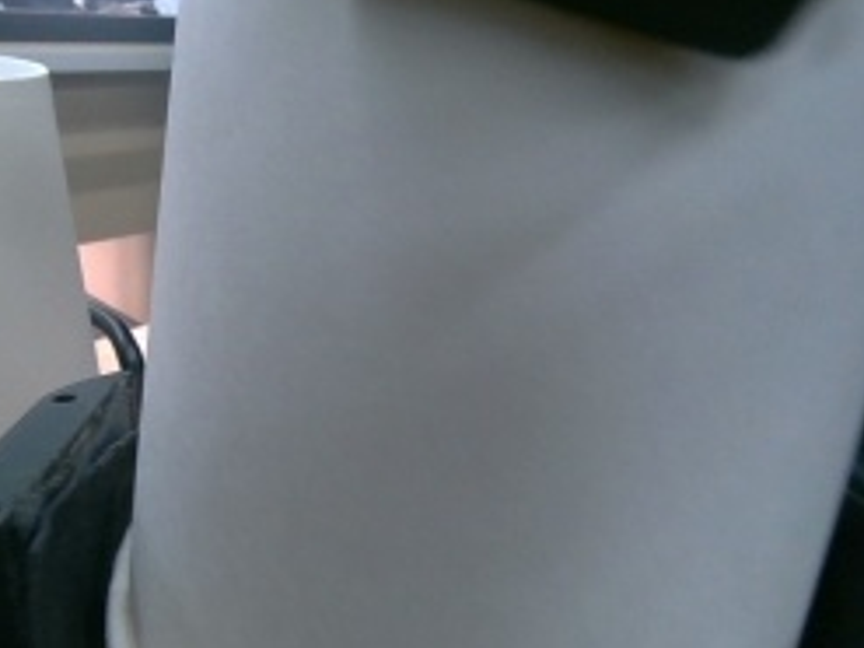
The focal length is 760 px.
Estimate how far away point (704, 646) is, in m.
0.06
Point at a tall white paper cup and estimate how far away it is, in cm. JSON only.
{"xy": [540, 232], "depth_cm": 5.0}
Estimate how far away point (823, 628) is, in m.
0.08
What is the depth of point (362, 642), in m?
0.06
